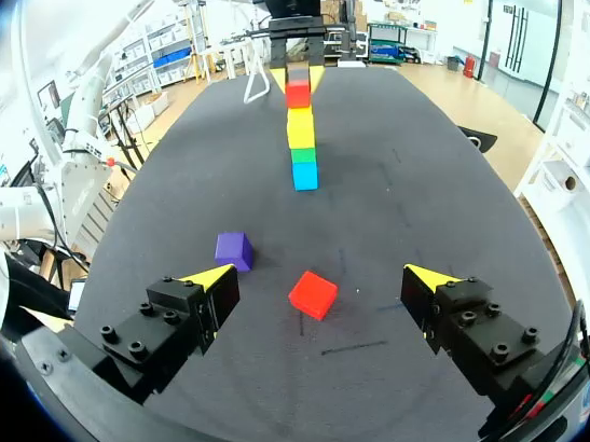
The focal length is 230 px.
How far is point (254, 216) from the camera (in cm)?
27.1
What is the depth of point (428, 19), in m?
3.365
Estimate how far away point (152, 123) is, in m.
2.430
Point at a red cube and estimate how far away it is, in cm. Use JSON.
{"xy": [313, 295], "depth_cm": 17.2}
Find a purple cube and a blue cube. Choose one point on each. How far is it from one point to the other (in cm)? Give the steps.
Purple cube: pixel (233, 249), depth: about 20.2 cm
Blue cube: pixel (305, 180), depth: about 29.2 cm
Gap across the image: about 9.4 cm
Depth gap = 29.2 - 20.2 = 9.0 cm
Distance = sqrt(gap across the image^2 + depth gap^2) = sqrt(9.4^2 + 9.0^2) = 13.0 cm
